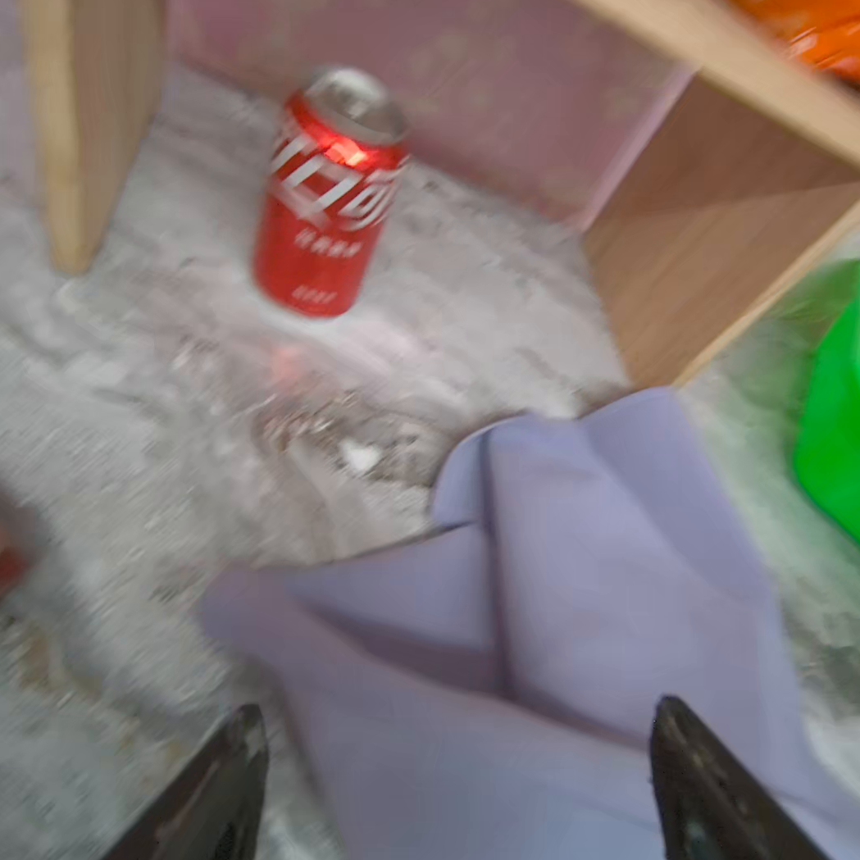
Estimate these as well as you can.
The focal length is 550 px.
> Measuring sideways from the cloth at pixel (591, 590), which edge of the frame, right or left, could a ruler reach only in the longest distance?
left
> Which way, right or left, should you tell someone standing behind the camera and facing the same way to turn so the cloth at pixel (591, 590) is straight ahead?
right
